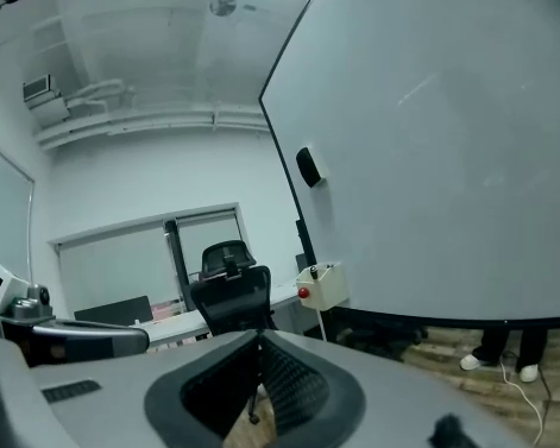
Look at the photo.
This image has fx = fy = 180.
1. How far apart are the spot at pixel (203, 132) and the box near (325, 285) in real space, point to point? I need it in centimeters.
Best guess: 242.0 centimeters.
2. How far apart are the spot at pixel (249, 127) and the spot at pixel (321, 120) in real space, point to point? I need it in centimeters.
Best guess: 215.9 centimeters.
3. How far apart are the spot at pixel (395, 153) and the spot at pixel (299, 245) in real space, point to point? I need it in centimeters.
Best guess: 203.4 centimeters.
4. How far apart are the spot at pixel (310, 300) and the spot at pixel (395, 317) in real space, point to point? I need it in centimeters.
Best guess: 22.0 centimeters.
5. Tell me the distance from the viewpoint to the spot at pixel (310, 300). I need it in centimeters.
Around 47.1 centimeters.
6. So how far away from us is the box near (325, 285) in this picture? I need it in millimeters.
Its depth is about 442 millimeters.
